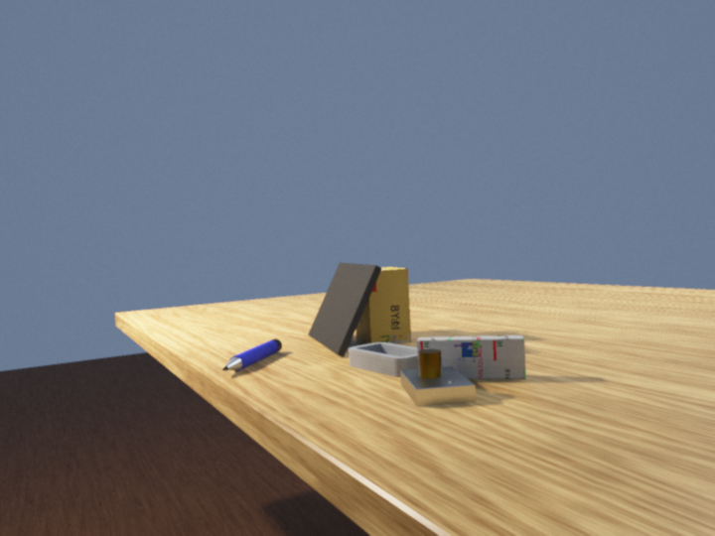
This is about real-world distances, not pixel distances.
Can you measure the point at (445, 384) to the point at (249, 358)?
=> roughly 24 centimetres
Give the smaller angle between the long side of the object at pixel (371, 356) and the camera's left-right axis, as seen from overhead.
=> roughly 53°
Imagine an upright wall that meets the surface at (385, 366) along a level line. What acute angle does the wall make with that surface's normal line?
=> roughly 90°
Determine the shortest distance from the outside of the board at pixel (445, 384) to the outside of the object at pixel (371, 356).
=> roughly 3 centimetres
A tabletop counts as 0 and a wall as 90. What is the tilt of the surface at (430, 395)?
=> roughly 90°
